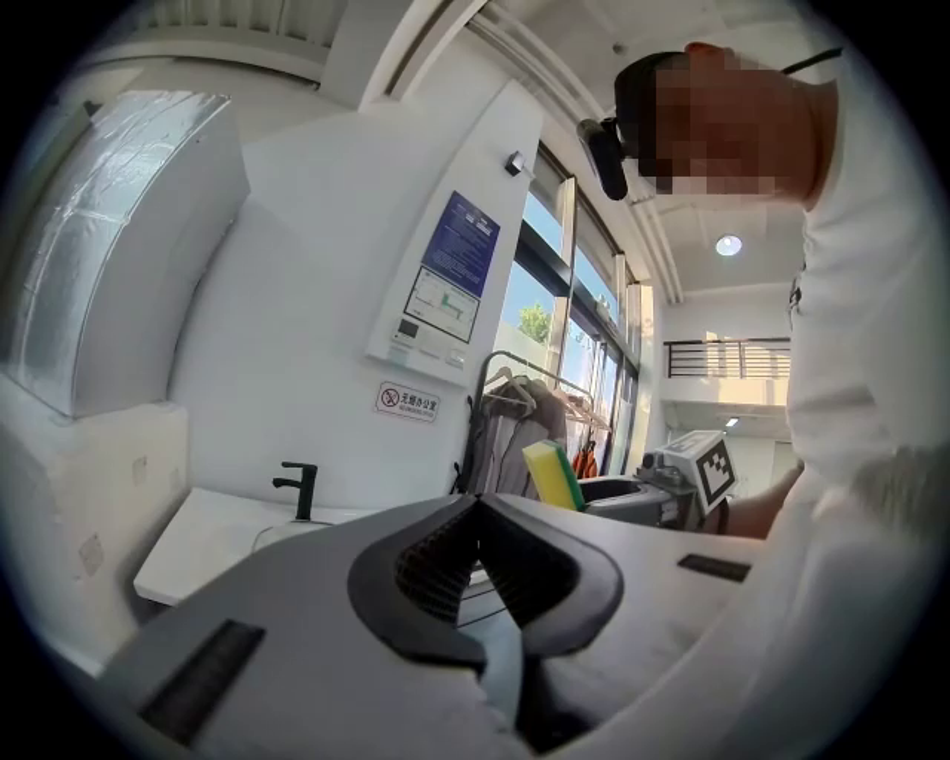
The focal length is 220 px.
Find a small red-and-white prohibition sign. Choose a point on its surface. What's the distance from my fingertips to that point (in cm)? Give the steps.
Where the fingertips would meet: pixel (491, 484), depth: about 11.0 cm
Small red-and-white prohibition sign: pixel (405, 401), depth: about 82.6 cm
Forward = object depth - fingertip depth = 82.6 - 11.0 = 71.6 cm
Right of the fingertips: about -27.2 cm
Down from the fingertips: about 2.2 cm
Distance = sqrt(forward^2 + right^2 + down^2) = sqrt(71.6^2 + (-27.2)^2 + 2.2^2) = 76.6 cm
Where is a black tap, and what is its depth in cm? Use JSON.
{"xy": [303, 484], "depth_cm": 52.3}
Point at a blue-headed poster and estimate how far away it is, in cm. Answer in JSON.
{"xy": [460, 267], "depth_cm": 90.0}
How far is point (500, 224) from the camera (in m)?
1.041
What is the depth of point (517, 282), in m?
1.694
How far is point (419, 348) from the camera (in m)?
0.802
